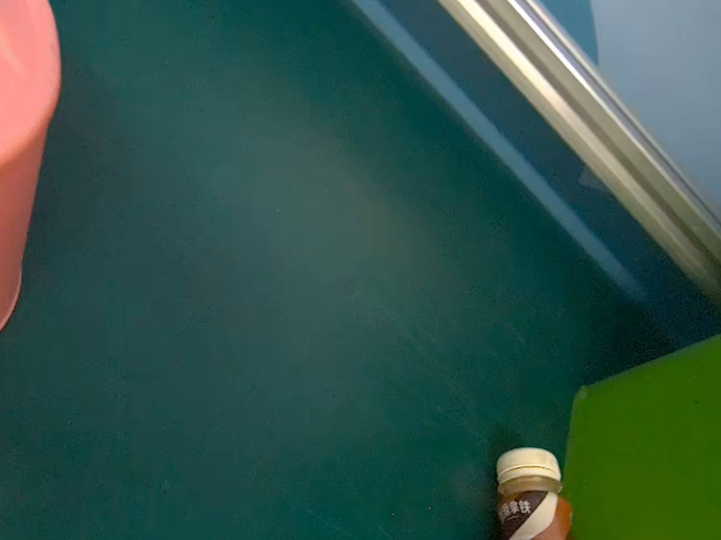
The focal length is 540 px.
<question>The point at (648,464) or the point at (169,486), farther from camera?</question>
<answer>the point at (648,464)</answer>
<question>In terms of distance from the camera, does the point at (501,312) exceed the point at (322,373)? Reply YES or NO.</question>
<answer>YES</answer>
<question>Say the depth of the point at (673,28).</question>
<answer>431 mm</answer>
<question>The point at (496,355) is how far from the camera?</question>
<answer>395 mm</answer>
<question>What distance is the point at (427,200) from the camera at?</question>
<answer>420 mm</answer>
